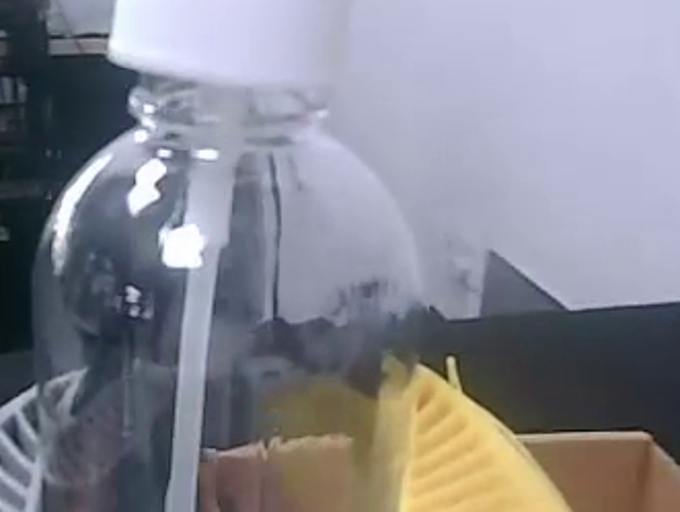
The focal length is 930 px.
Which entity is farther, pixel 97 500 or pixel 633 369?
pixel 633 369

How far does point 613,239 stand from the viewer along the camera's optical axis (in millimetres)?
1301

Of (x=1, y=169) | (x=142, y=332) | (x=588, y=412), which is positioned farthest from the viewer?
(x=1, y=169)

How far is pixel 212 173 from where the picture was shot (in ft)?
0.286

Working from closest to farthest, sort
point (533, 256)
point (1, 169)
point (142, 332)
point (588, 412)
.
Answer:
point (142, 332) < point (588, 412) < point (1, 169) < point (533, 256)

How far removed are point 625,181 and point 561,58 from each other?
0.217 metres

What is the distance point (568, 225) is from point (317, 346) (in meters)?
1.344

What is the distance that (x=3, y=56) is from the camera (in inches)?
42.84

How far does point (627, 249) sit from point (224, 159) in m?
1.248

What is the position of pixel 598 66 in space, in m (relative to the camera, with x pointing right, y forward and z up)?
(0.343, 1.290, 0.253)

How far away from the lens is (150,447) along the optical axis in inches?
3.55

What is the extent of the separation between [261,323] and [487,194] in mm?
1544

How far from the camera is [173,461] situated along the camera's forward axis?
9.0cm

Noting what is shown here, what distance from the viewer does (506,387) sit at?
1.606 feet

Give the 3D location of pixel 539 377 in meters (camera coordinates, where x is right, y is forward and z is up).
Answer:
(0.103, 0.505, -0.063)

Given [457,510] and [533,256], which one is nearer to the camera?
[457,510]

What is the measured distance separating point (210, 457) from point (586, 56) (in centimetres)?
130.3

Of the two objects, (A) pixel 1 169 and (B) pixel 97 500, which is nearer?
(B) pixel 97 500

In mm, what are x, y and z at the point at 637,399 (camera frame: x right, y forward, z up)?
(148, 493, -72)

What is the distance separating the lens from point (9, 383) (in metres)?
0.444

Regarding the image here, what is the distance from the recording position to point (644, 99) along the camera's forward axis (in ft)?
3.970

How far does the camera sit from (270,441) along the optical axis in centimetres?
9.1
